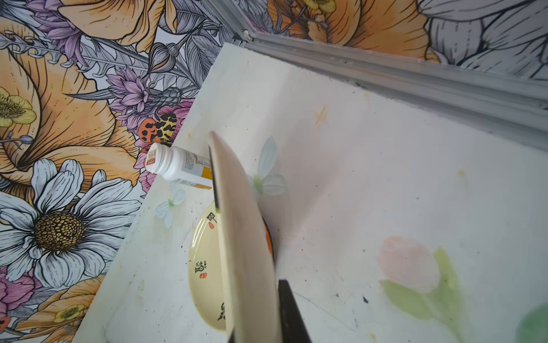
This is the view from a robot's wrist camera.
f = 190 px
**Question:** Guess how far point x=178, y=21 is from the lens. I need it in cm.
**Answer:** 37.9

**Question:** How far back from the lens is point x=400, y=48? I need it in cm.
**Answer:** 24.0

**Question:** Can you tell how far point x=50, y=322 is from the camera? I need it in cm.
**Answer:** 52.0

**Question:** Which one is more distant from the lens: point x=411, y=147 or point x=279, y=122?
**Answer:** point x=279, y=122

**Question:** Tell which is farther away: point x=396, y=115 or point x=98, y=233.
**Answer:** point x=98, y=233

**Question:** Not the pixel distance, the real one: how far is point x=98, y=233 from point x=411, y=147? I need it in cm.
**Answer:** 65.8

